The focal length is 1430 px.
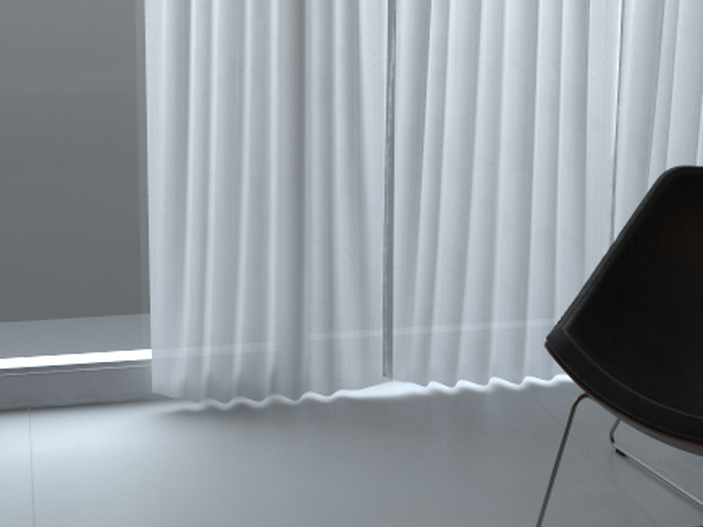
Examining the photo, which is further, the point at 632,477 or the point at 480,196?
the point at 480,196

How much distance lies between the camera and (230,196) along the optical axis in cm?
352

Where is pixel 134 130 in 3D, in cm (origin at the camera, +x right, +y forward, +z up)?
(-55, 357, 34)

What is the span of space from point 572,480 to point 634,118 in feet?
3.28

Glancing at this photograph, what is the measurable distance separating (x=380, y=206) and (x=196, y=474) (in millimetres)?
833

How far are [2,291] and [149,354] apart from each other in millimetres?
414

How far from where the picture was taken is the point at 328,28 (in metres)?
3.47

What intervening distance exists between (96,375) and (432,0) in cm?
128

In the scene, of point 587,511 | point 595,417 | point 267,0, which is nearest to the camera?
point 587,511

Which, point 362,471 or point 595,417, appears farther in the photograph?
point 595,417

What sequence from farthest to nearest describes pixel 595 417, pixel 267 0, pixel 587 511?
pixel 595 417
pixel 267 0
pixel 587 511

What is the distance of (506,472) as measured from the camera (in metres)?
3.35

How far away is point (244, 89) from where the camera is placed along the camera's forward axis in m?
3.48

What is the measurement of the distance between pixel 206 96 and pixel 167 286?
1.63 ft

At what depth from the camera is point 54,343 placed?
3675mm

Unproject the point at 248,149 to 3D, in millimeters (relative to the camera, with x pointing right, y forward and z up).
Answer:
(-258, 3543, 284)

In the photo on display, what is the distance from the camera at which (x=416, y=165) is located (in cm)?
360

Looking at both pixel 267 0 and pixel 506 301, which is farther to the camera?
pixel 506 301

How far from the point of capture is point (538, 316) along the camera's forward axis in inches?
152

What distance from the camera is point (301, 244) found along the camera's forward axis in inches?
141

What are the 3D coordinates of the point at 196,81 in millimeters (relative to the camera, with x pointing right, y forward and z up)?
(-381, 3469, 446)

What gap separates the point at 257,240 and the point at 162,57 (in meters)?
0.52

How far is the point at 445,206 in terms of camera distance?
3.72m
